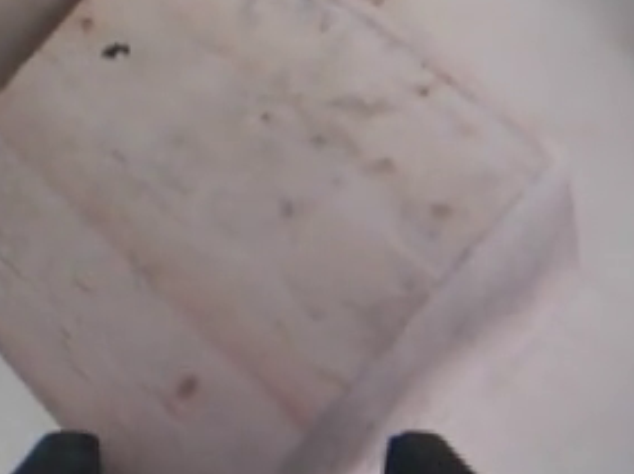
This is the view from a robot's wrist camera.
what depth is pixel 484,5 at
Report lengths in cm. 19.3 cm
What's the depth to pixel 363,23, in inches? 5.0 in
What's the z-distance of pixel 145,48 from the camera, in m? 0.136 m
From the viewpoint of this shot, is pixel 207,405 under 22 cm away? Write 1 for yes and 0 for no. 1
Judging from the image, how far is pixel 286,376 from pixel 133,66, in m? 0.044 m
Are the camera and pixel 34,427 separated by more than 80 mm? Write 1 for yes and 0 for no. 1
